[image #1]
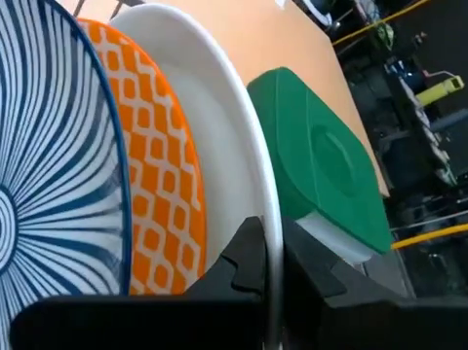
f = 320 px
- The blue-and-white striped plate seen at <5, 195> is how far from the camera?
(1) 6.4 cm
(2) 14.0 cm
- 2
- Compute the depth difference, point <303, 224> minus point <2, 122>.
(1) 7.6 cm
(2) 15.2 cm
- 1
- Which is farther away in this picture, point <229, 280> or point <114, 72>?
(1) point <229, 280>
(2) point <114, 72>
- 2
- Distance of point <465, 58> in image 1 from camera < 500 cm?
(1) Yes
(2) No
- 1
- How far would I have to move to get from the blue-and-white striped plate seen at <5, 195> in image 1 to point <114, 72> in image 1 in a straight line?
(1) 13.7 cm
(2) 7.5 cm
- 2
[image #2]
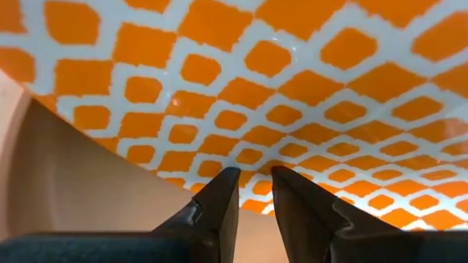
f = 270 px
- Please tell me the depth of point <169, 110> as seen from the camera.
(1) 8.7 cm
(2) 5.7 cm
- 1
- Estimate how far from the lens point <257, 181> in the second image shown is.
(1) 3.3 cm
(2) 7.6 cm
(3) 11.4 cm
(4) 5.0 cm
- 3
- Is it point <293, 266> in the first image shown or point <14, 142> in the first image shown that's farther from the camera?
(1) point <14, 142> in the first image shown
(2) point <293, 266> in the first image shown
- 1
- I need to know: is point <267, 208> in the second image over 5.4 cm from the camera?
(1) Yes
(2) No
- 1
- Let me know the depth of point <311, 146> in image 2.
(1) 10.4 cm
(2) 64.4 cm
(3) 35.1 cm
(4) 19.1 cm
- 1
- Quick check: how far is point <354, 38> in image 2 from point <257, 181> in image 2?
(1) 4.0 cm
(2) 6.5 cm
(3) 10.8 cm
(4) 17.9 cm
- 2
